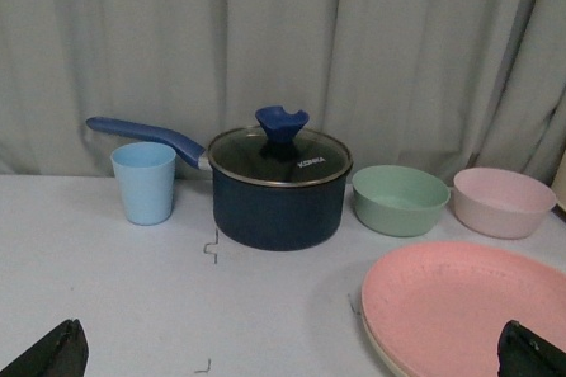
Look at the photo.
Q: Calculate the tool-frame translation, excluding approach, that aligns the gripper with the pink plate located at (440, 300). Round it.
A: 8 inches right, then 10 inches down
